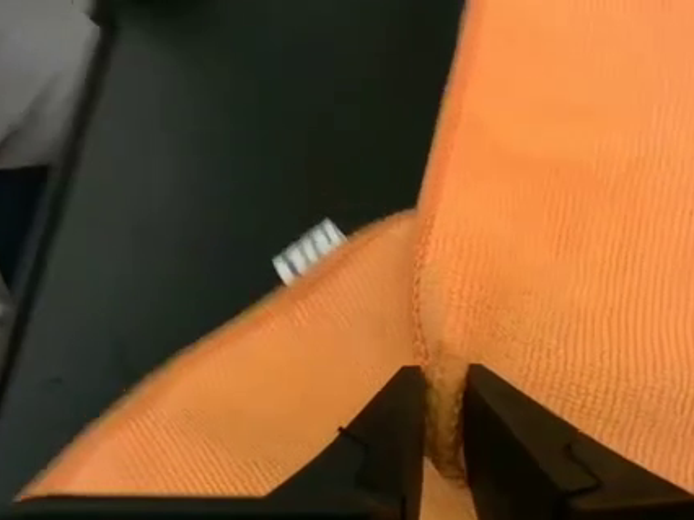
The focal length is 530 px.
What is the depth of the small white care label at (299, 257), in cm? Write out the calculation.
Actual size ≈ 2.2 cm
Edges: (279, 274), (336, 228)
Size in pixels = √((336 − 279)² + (274 − 228)²) = 73 px
Distance = focal length × actual size / size in pixels = 530 × 2.2 / 73 = 16.0 cm
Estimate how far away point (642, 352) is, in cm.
12.7
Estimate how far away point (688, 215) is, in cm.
13.8
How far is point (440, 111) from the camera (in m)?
0.163
